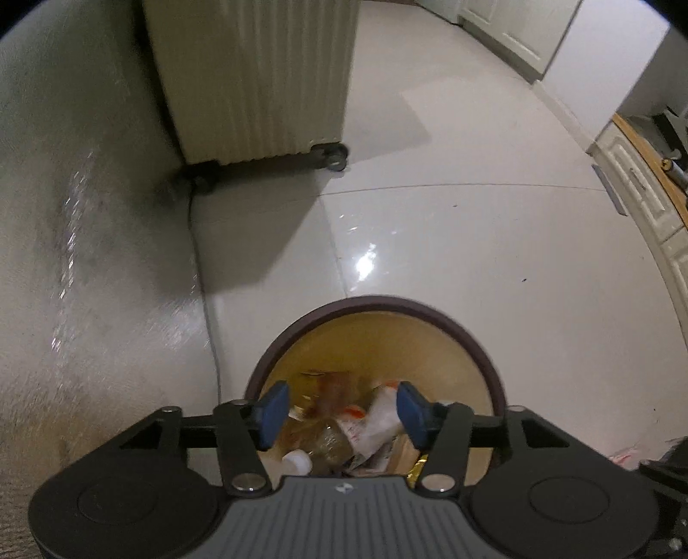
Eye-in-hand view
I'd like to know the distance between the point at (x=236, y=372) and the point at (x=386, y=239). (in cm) Roughly 39.1 cm in a straight line.
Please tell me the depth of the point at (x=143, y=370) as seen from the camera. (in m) Estimated at 0.287 m.
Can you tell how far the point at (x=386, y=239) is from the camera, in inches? Roughly 25.5 in.
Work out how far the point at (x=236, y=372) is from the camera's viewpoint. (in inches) Depth: 20.5 in.
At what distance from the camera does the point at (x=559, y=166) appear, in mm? Around 851 mm.
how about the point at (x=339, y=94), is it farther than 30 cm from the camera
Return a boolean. true
